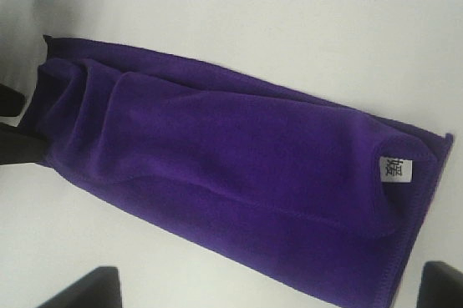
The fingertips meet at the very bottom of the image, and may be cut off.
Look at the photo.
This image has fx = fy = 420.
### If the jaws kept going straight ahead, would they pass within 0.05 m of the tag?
no

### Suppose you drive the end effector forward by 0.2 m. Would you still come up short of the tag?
no

